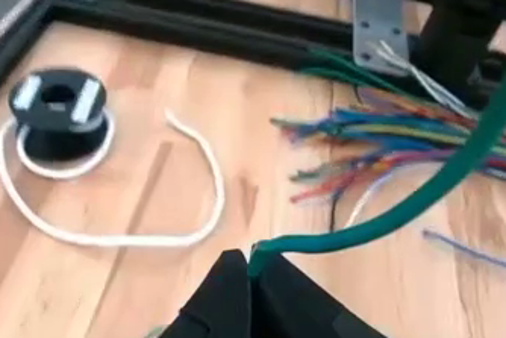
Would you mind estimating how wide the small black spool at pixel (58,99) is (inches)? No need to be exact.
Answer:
The physical width of the small black spool at pixel (58,99) comes out to 2 in.
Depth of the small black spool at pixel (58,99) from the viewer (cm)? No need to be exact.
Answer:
Looking through the camera, the small black spool at pixel (58,99) is about 36 cm away.
